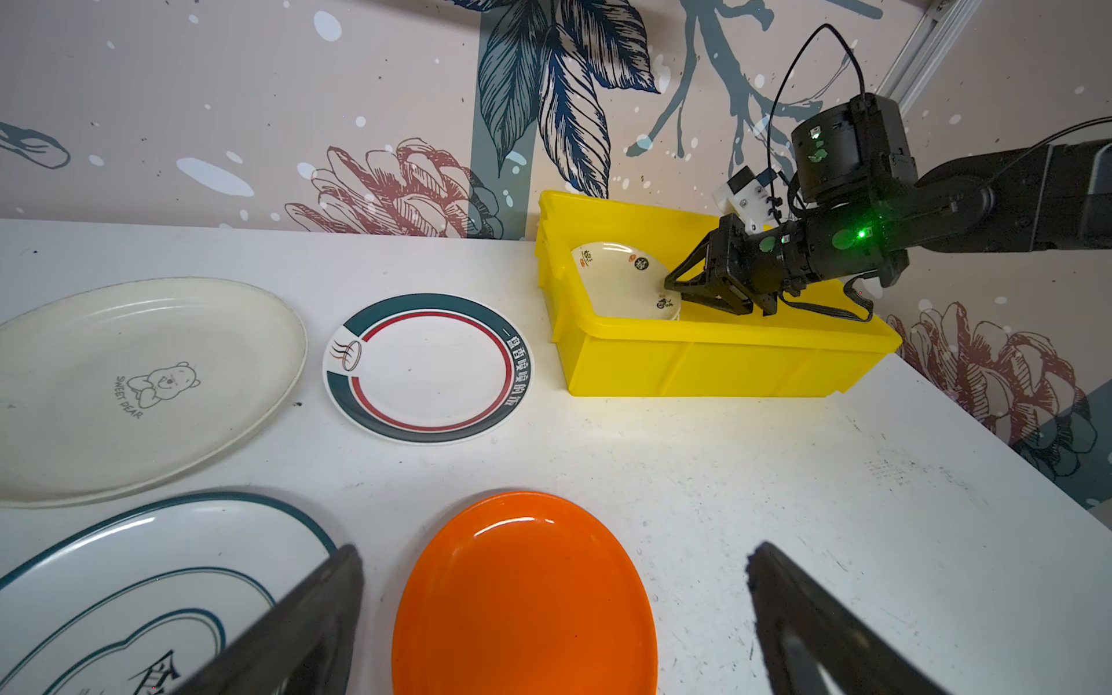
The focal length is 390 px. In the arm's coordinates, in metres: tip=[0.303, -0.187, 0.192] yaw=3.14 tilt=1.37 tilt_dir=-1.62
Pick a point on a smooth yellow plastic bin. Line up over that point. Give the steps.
Smooth yellow plastic bin: pixel (716, 353)
Going straight down, the gripper lands: below the picture
Error right in the picture ≈ 0.189 m
Error up in the picture ≈ 0.241 m
Picture right, in the arm's axes = (cos(yaw), sin(yaw)) = (cos(3.14), sin(3.14)) = (-1.000, 0.002)
Picture up, in the arm's axes = (-sin(yaw), cos(yaw)) = (-0.002, -1.000)
Move = error right × picture right + error up × picture up = 0.189 × (-1.000, 0.002) + 0.241 × (-0.002, -1.000) = (-0.189, -0.241) m
New position = tip + move = (0.303, -0.187) + (-0.189, -0.241) = (0.114, -0.428) m
Distance to move = √((-0.189)² + (-0.241)²) = 0.306 m
Lined up to begin with (within 0.02 m)? 0.306 ≥ 0.02, so no
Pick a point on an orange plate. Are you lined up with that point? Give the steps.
Orange plate: pixel (523, 611)
Going straight down, the gripper lands: below the picture
Error right in the picture ≈ 0.025 m
Error up in the picture ≈ 0.051 m
Picture right, in the arm's axes = (cos(yaw), sin(yaw)) = (cos(3.14), sin(3.14)) = (-1.000, 0.002)
Picture up, in the arm's axes = (-sin(yaw), cos(yaw)) = (-0.002, -1.000)
Move = error right × picture right + error up × picture up = 0.025 × (-1.000, 0.002) + 0.051 × (-0.002, -1.000) = (-0.025, -0.051) m
New position = tip + move = (0.303, -0.187) + (-0.025, -0.051) = (0.278, -0.238) m
Distance to move = √((-0.025)² + (-0.051)²) = 0.057 m
Lined up (within 0.02 m)? 0.057 ≥ 0.02, so no
